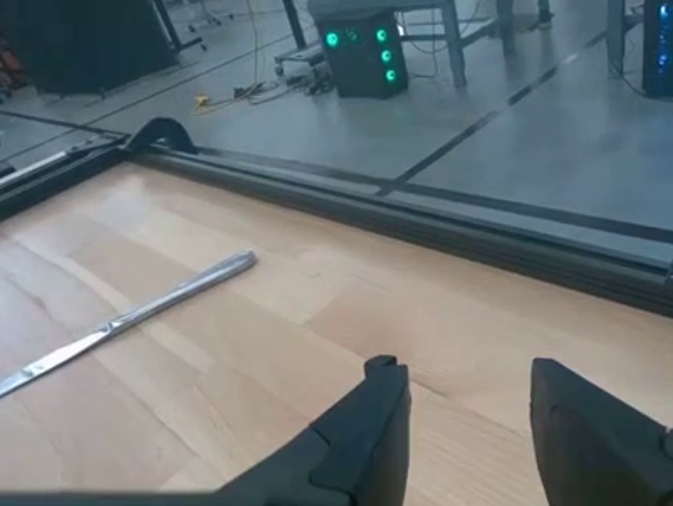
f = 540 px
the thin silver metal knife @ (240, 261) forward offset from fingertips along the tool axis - 30.4 cm.
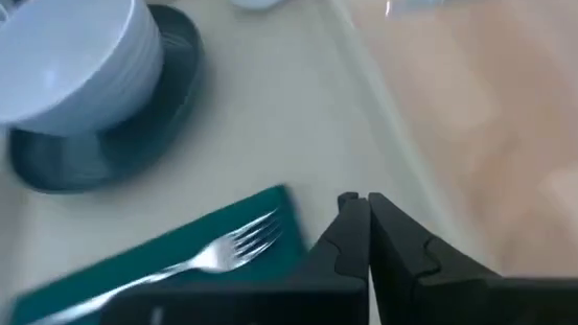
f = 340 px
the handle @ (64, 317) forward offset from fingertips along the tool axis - 9.0 cm.
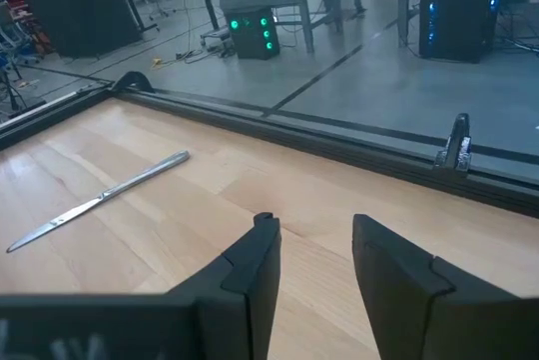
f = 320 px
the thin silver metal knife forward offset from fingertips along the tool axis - 30.7 cm.
